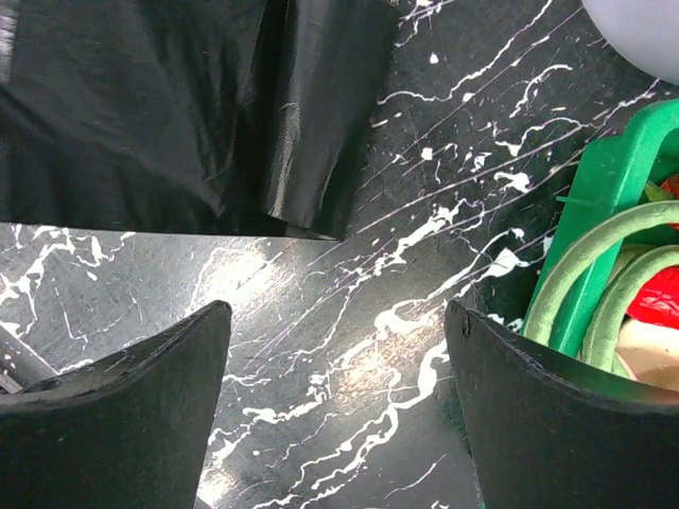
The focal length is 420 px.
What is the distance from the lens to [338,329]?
254mm

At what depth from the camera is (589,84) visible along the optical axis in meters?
0.224

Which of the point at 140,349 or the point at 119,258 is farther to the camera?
the point at 119,258

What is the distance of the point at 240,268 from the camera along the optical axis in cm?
24.3

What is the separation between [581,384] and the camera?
74mm

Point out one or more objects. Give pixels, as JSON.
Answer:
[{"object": "roll", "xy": [319, 128]}]

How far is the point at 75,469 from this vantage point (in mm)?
63

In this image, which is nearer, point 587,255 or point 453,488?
point 587,255

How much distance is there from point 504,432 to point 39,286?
0.261 meters

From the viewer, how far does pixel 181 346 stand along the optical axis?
104 mm

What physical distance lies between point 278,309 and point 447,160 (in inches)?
5.13

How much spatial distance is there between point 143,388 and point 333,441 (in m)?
0.216

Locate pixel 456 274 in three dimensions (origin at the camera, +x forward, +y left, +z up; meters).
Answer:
(0.248, -0.068, -0.009)

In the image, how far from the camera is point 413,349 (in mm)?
259

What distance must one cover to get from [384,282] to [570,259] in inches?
4.13

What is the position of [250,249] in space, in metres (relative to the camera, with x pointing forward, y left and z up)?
(0.240, 0.054, 0.005)

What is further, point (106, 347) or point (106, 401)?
point (106, 347)

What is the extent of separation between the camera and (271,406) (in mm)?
266
